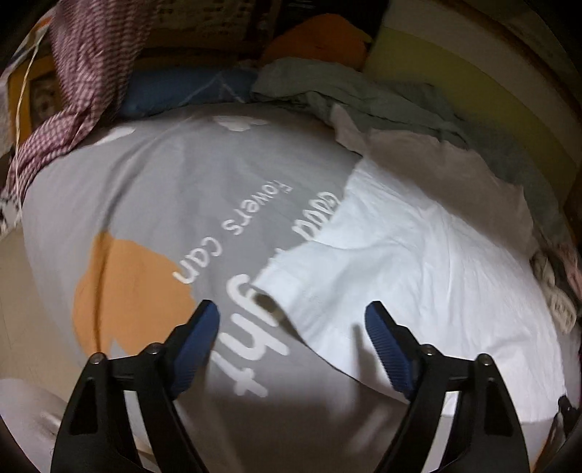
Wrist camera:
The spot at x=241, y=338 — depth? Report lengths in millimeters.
roughly 124 mm
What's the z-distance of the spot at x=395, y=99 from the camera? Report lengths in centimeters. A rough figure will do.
roughly 55 cm
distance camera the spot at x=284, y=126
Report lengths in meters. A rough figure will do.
roughly 0.46 m
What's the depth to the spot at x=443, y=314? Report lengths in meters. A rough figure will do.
roughly 0.17 m
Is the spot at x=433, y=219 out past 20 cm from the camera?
yes
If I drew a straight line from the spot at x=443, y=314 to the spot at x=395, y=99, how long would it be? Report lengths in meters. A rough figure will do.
roughly 0.69 m
